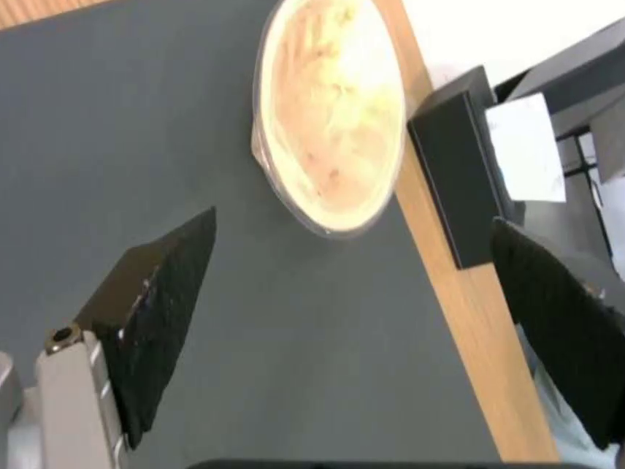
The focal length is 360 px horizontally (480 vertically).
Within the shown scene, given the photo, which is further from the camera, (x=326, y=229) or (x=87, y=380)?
(x=326, y=229)

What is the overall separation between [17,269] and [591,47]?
0.80 m

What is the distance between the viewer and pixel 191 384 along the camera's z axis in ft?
0.77

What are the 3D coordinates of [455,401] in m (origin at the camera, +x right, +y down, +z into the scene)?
(0.196, 0.171, 0.480)

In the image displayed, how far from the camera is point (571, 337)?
8.5 centimetres

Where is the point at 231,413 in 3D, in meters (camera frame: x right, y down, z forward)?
(-0.057, 0.094, 0.251)

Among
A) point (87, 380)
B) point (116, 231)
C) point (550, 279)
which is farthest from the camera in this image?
point (116, 231)

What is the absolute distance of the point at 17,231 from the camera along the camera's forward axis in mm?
183

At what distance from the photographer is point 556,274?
9.0cm

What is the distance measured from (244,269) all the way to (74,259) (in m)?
0.11

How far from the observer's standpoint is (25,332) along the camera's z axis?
179 millimetres

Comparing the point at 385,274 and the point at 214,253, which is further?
the point at 385,274

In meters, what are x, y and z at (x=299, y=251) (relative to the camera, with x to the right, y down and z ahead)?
(-0.011, 0.012, 0.323)

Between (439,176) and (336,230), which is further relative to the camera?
(439,176)

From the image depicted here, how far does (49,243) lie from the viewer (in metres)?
0.19

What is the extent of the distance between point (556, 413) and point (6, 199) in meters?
1.27

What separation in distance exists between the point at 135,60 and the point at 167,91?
24 millimetres

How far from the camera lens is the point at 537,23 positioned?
50.1cm

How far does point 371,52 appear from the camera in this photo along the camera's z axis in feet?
1.07

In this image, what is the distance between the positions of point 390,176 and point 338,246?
3.12 inches

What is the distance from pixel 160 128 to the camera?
0.809ft

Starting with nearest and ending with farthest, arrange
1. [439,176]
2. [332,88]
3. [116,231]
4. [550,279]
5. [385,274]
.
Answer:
1. [550,279]
2. [116,231]
3. [332,88]
4. [385,274]
5. [439,176]

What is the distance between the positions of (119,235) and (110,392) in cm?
16.2
